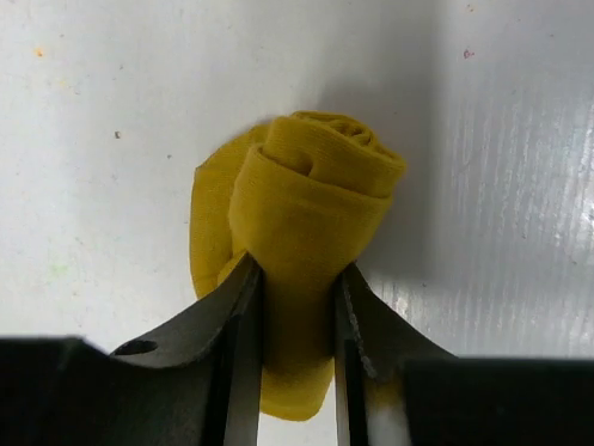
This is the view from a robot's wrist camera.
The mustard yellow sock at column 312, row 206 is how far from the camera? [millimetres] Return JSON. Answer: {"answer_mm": 113}
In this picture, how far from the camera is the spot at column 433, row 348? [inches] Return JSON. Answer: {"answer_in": 3.2}
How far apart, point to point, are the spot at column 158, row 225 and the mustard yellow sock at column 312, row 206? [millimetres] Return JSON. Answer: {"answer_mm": 90}
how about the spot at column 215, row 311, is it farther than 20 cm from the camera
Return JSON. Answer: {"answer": false}
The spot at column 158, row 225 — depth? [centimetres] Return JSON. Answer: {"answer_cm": 18.3}
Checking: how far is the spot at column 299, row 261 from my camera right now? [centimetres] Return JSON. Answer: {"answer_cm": 11.9}
